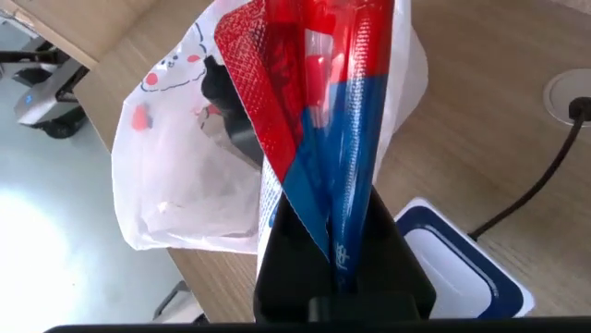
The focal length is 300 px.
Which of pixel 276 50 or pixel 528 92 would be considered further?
pixel 528 92

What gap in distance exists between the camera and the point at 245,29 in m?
0.069

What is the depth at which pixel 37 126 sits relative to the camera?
1.410 m

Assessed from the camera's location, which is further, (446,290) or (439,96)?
(439,96)

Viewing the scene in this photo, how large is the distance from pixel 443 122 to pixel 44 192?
183.1 centimetres

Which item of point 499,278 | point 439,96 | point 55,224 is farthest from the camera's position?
point 55,224

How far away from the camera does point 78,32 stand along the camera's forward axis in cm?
50.2

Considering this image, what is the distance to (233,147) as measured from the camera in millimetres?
365

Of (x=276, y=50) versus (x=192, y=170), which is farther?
(x=192, y=170)

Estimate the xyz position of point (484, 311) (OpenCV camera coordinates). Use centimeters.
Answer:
(11.9, 9.1, 18.8)

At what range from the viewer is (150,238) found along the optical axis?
265 mm

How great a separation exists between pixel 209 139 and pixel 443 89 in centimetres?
26.9

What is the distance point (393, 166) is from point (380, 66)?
249 millimetres

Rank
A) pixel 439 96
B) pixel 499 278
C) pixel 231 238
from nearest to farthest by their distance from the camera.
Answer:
1. pixel 499 278
2. pixel 231 238
3. pixel 439 96

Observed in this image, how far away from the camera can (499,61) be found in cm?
30.8

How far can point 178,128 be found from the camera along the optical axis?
32.6cm

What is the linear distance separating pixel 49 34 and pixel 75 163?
1.245m

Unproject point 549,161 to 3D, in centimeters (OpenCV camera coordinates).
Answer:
(22.3, -0.4, 26.0)

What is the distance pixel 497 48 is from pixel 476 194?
6.43 inches

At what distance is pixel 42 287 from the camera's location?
4.216 feet

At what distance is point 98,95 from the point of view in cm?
48.9

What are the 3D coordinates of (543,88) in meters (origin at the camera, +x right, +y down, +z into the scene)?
(0.237, -0.074, 0.284)

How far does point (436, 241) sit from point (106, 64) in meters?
0.568
